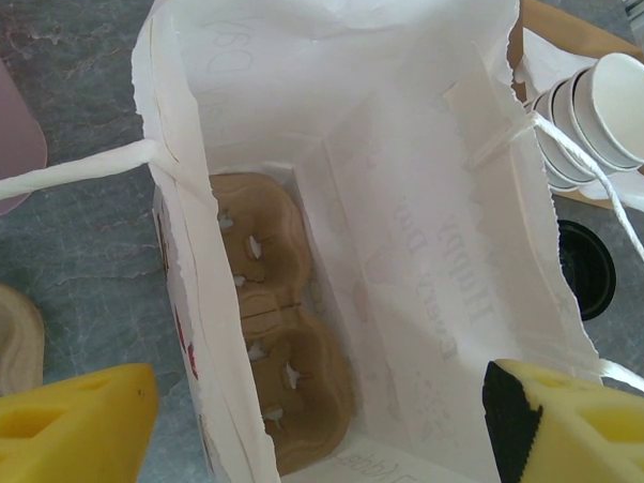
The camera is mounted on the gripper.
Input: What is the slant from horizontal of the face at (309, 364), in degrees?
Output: 65°.
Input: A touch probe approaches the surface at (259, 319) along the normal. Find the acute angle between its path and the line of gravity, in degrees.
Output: 7°.
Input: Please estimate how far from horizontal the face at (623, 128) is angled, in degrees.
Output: 1°.
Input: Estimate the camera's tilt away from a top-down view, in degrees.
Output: 26°.
